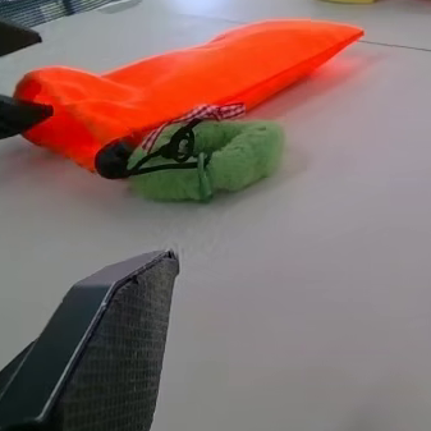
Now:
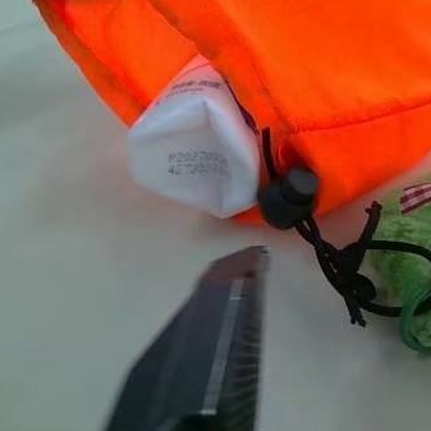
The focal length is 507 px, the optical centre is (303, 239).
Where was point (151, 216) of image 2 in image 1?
[50, 186]
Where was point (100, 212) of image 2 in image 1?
[17, 193]
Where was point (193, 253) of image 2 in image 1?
[78, 194]
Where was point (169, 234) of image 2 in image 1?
[63, 191]
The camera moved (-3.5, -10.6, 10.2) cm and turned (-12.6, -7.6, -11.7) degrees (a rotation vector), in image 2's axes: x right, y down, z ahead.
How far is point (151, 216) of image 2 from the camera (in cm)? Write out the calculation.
Match in image 1: (50, 186)
Lens distortion: small
Corrected for the turn = (50, 186) rotated by (12.6, 7.6, 11.7) degrees = (144, 31)
Shift in y = 31 - 216 = -185 px
Pixels from centre = 31 - 239 = -208 px
Depth = (focal length × move down - pixels from centre × move ahead) / shift = (507 × (-10.6) - (-208) × 10.2) / (-185) = (-5374.2 - (-2121.6)) / (-185) = -3252.6 / (-185) = 17.6 cm
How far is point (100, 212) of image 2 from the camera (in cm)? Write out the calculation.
Match in image 1: (17, 193)
Lens distortion: small
Corrected for the turn = (17, 193) rotated by (12.6, 7.6, 11.7) degrees = (113, 32)
Shift in y = 32 - 212 = -180 px
Pixels from centre = 32 - 239 = -207 px
Depth = (focal length × move down - pixels from centre × move ahead) / shift = (507 × (-10.6) - (-207) × 10.2) / (-180) = (-5374.2 - (-2111.4)) / (-180) = -3262.8 / (-180) = 18.1 cm
